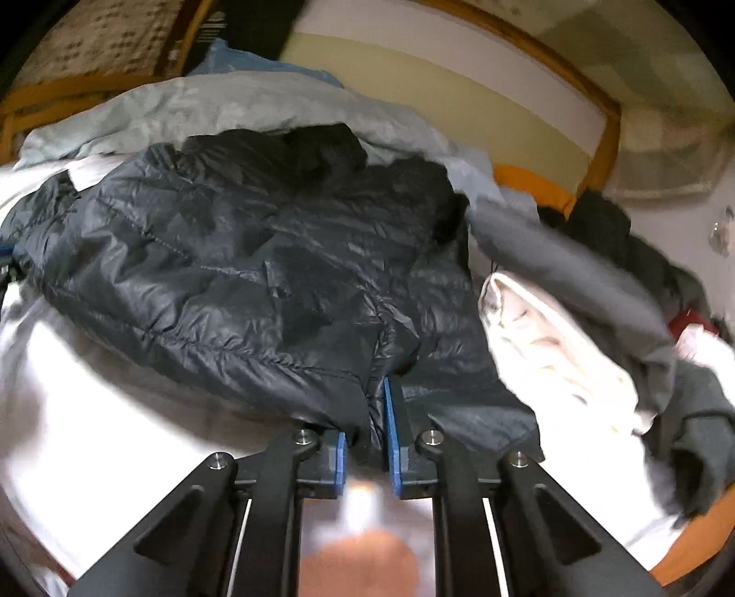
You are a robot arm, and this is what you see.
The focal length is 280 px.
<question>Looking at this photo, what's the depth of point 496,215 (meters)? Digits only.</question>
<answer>0.287</answer>
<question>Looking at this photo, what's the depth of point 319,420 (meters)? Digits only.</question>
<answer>0.101</answer>
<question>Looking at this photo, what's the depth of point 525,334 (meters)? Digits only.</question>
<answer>0.295</answer>
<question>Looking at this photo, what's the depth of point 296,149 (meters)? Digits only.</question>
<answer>0.490</answer>
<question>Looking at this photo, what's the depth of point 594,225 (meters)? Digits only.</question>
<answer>0.501</answer>
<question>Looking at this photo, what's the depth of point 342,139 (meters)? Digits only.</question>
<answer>0.535</answer>
